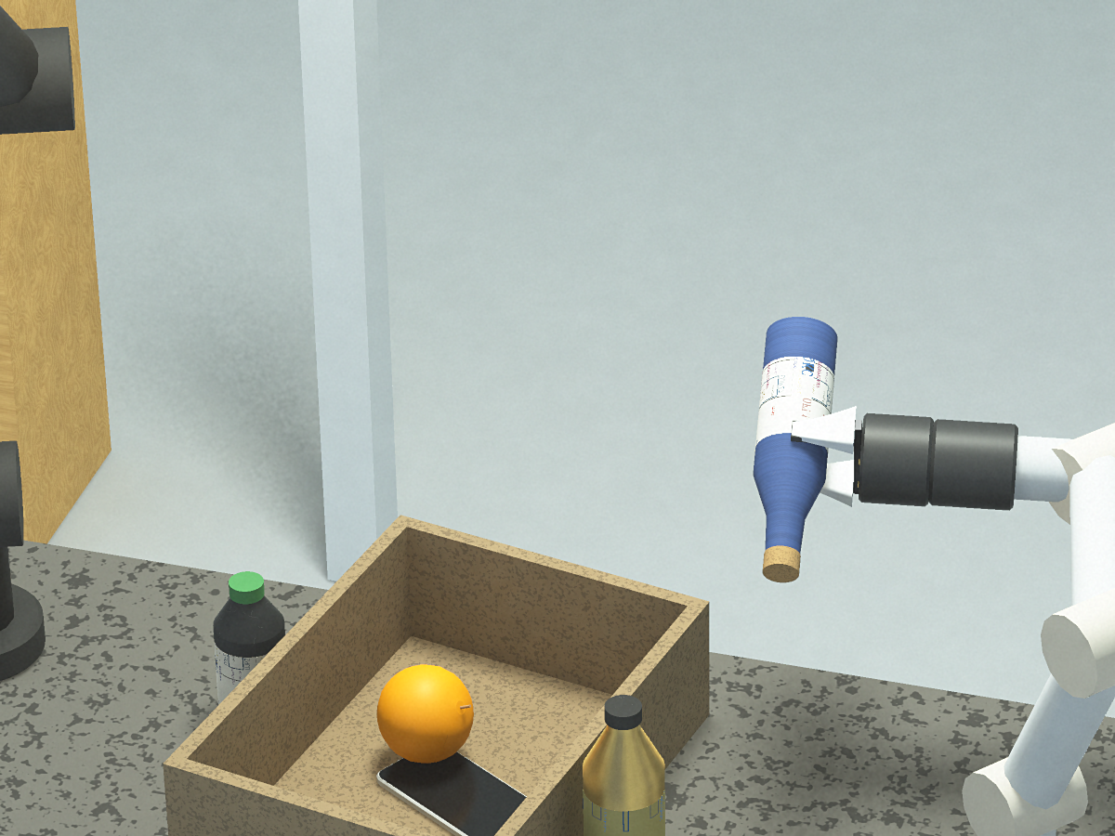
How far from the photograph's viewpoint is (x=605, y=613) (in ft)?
13.388

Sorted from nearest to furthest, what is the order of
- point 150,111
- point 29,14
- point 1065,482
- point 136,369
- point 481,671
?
1. point 1065,482
2. point 481,671
3. point 29,14
4. point 136,369
5. point 150,111

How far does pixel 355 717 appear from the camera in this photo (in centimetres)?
410.2

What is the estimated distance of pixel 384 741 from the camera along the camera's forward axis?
13.362 feet

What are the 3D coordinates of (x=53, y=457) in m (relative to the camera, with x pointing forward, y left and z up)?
(5.663, 0.601, -0.047)

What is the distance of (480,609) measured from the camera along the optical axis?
414.7 centimetres

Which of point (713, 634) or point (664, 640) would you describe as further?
point (713, 634)

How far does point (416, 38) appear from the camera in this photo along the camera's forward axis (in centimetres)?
674.3

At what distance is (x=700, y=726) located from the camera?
4.088 metres

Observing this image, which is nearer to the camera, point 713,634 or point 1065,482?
point 1065,482

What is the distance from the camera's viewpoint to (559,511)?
18.813 ft

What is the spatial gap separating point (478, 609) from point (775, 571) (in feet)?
1.282

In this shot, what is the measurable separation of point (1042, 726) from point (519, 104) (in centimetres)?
301.9

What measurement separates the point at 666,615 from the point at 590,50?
2.744 metres

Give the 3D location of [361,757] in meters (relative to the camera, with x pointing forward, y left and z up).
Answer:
(4.054, 0.167, -0.290)

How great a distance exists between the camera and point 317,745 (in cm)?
407.0

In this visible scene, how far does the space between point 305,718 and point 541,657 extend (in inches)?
8.93
